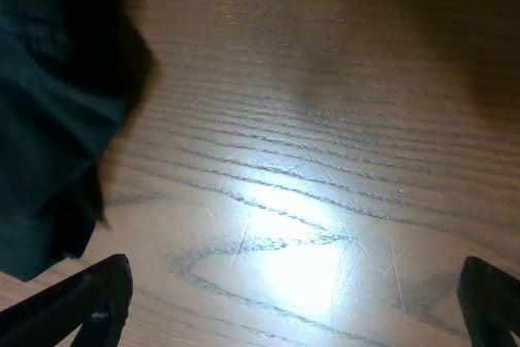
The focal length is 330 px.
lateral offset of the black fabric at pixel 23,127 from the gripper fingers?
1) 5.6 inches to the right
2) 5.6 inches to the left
2)
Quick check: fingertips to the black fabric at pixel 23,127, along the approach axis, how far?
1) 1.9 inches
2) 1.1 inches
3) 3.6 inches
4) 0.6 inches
3)
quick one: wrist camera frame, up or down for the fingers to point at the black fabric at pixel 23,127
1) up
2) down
1)
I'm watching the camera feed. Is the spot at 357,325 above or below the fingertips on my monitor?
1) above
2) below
2)
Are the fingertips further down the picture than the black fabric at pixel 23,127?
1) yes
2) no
1)
